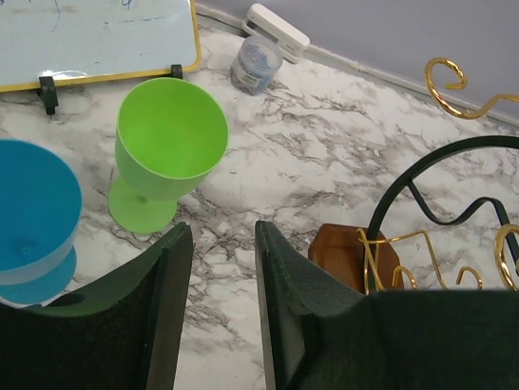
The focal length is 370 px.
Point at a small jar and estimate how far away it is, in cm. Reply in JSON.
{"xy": [255, 66], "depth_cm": 48.5}
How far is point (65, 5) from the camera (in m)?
0.39
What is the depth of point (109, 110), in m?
0.44
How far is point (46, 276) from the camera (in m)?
0.34
